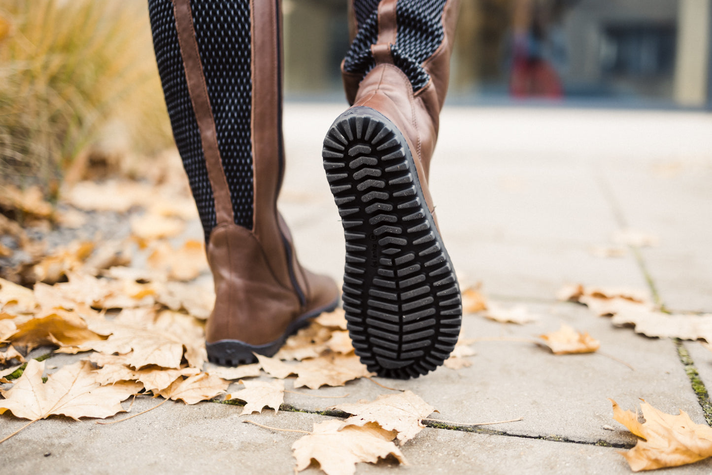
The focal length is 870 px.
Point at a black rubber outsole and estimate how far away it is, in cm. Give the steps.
Position in the image: (390, 250)
Endpoints: (356, 107), (418, 374)
Span in the image = sqrt((418 - 356)^2 + (374 - 107)^2) = 274 px
Physical span ≈ 21.6 cm
Distance = focal length * physical span / span in the image = 870 * 21.6 / 274 = 68.6 cm
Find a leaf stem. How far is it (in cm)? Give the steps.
Position in the image: (472, 423)
Endpoints: (421, 419), (523, 419)
Span in the image = 523 - 421 = 102 px
Physical span ≈ 8.2 cm
Distance = focal length * physical span / span in the image = 870 * 8.2 / 102 = 69.9 cm
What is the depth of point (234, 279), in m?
0.788
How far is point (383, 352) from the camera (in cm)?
72.8
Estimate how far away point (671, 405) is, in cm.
72.1
